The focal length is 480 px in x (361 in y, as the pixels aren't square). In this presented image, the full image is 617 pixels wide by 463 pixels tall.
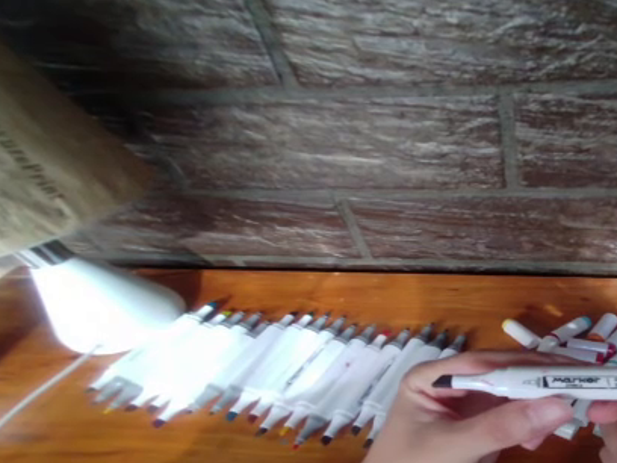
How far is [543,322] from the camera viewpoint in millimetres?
362

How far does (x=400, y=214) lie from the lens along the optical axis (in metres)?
0.463

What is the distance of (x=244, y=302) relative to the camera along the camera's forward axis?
51.0 centimetres

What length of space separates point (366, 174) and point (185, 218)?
8.32 inches

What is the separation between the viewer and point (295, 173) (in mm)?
473

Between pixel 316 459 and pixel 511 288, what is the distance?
0.248 metres

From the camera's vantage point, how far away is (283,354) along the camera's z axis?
0.409 meters

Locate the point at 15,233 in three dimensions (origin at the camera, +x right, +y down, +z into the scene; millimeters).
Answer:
(-151, 7, 356)

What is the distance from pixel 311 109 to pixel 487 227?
186 mm

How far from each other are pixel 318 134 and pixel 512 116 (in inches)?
6.18

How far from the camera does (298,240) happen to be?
536 mm

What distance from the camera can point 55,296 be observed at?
1.551 feet

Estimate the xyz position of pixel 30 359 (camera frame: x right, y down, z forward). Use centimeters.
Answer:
(-22.3, 15.1, 51.7)

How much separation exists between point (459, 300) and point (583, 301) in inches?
4.54

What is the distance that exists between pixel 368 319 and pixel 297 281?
0.113 m

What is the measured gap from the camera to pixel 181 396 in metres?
0.401

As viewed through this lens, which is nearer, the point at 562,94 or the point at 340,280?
the point at 562,94

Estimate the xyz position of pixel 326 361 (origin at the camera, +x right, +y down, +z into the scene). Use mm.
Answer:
(10, 134, 386)

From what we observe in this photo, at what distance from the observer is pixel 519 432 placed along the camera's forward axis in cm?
14.6
